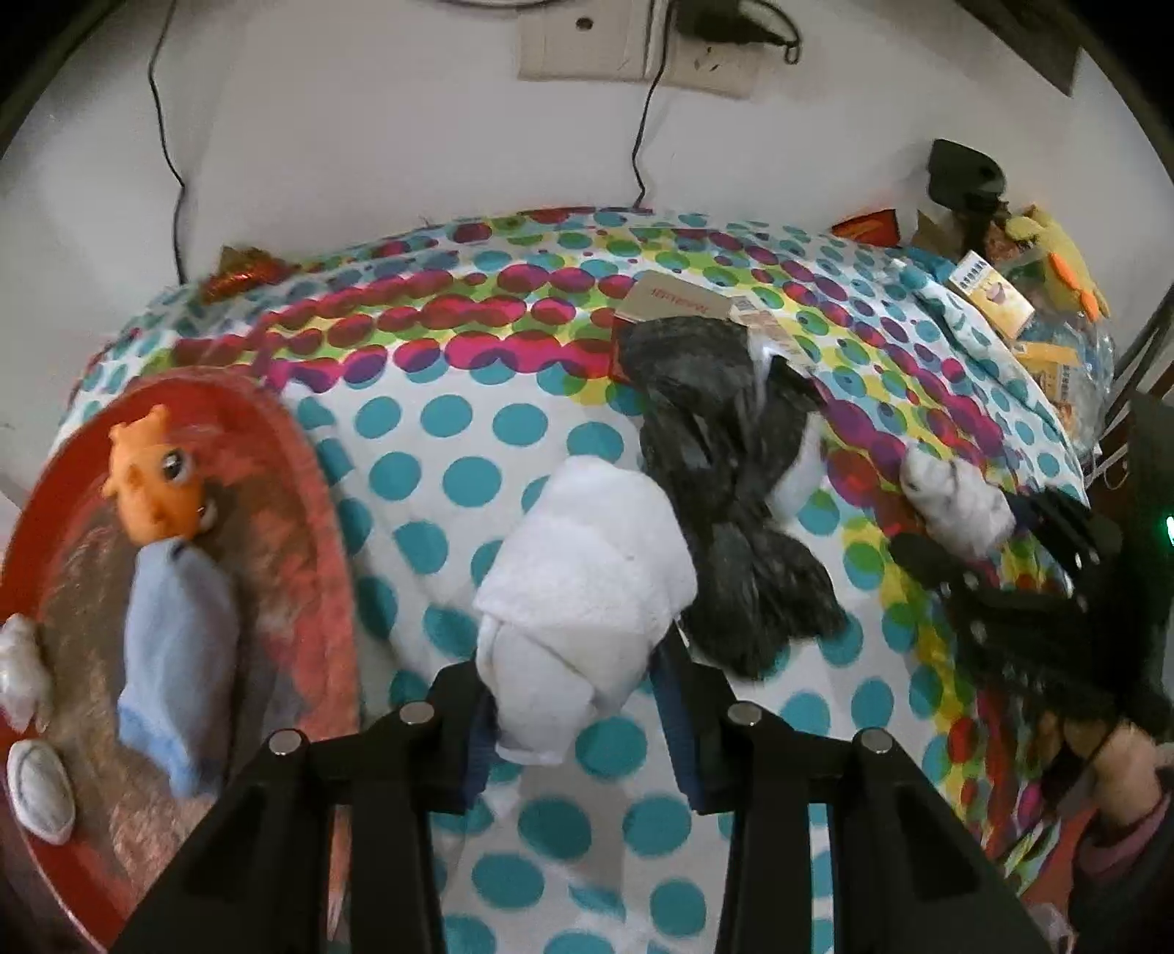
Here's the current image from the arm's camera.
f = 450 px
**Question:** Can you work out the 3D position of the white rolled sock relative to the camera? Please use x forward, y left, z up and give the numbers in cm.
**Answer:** (9.2, 0.0, -1.7)

